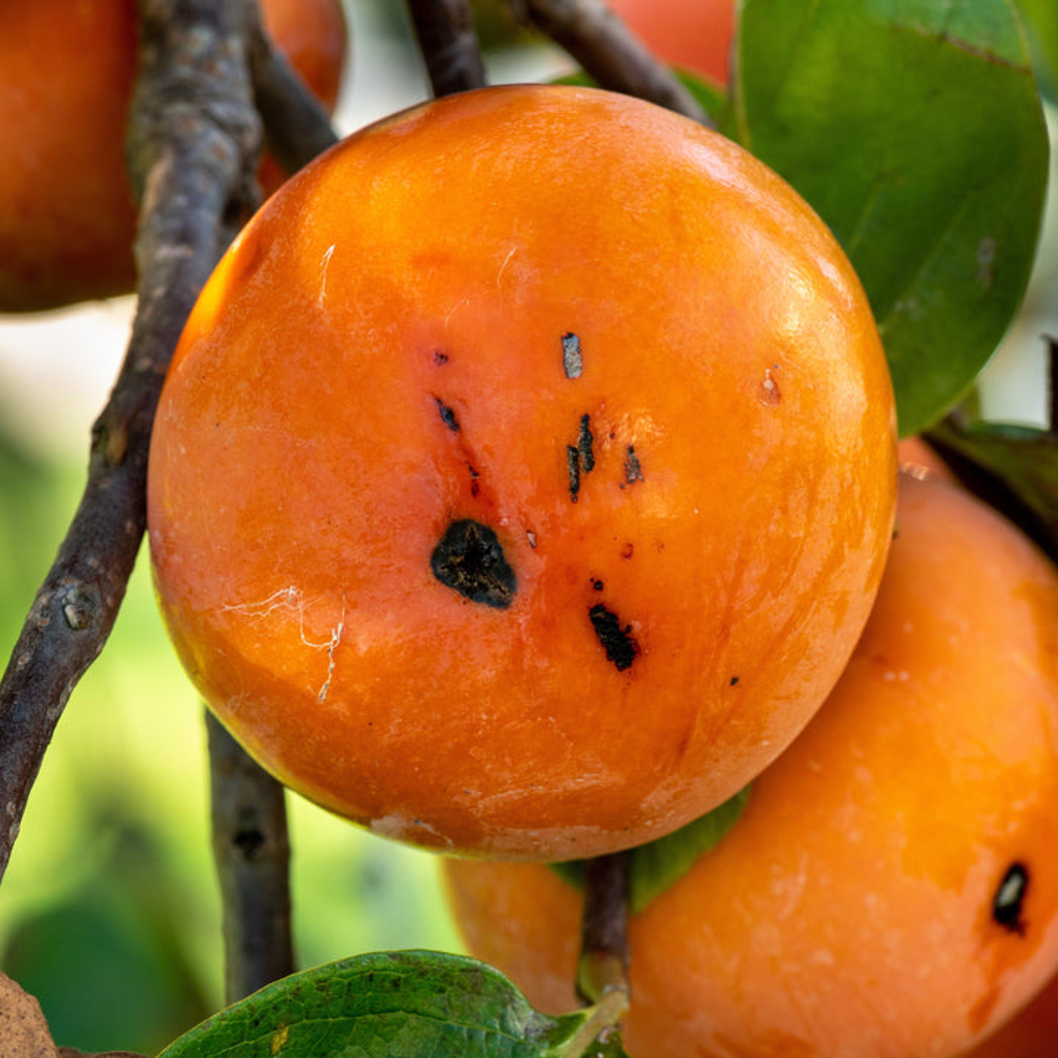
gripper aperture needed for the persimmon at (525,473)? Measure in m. Roughly 0.067 metres.
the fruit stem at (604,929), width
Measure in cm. Roughly 0.5 centimetres.
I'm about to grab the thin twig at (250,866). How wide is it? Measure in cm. Roughly 0.8 centimetres.
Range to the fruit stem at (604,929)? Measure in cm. Roughly 23.2 centimetres.
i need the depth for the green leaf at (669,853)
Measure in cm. Roughly 23.6 centimetres.
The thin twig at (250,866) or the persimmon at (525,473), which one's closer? The persimmon.
